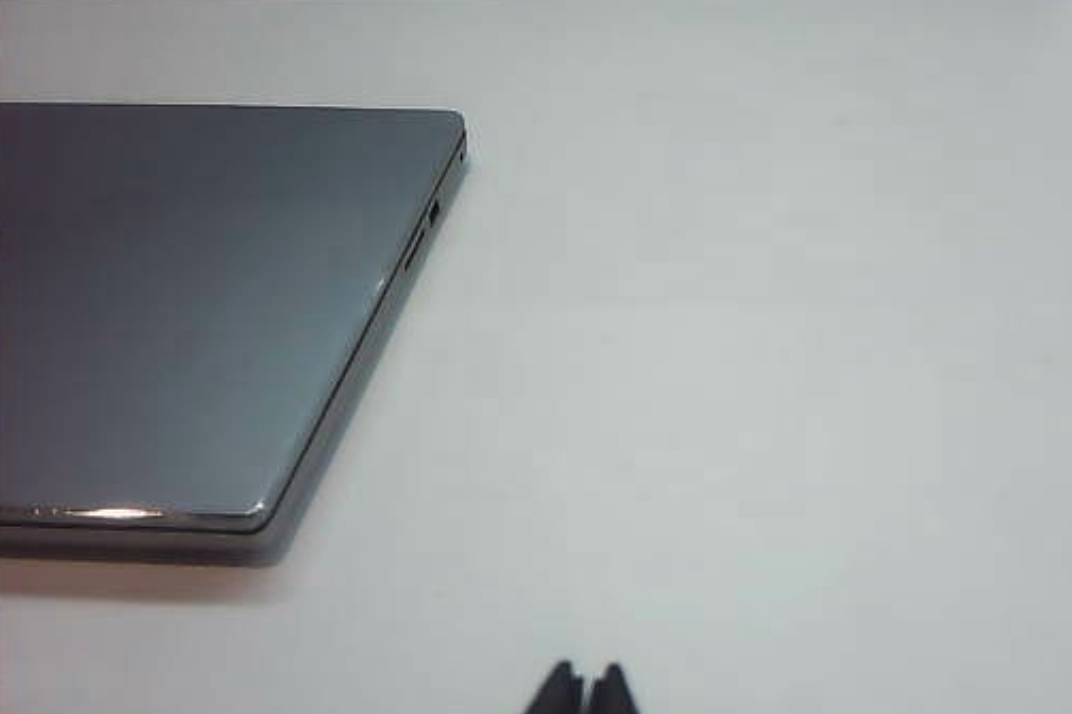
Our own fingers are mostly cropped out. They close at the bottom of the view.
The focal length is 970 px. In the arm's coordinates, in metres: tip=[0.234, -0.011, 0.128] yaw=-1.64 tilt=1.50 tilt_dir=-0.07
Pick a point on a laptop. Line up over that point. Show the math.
Laptop: pixel (203, 267)
Going straight down, the gripper lands: below the image
Offset right in the image ≈ -0.155 m
Offset up in the image ≈ 0.217 m
Image right, in the arm's axes = (cos(yaw), sin(yaw)) = (cos(-1.64), sin(-1.64)) = (-0.069, -0.998)
Image up, in the arm's axes = (-sin(yaw), cos(yaw)) = (0.998, -0.069)
Move = offset right × image right + offset up × image up = -0.155 × (-0.069, -0.998) + 0.217 × (0.998, -0.069) = (0.227, 0.140) m
Target = tip + move = (0.234, -0.011) + (0.227, 0.140) = (0.461, 0.129) m
Length of the move = √(0.227² + 0.140²) = 0.267 m
Lined up to begin with (within 0.02 m)? 0.267 ≥ 0.02, so no
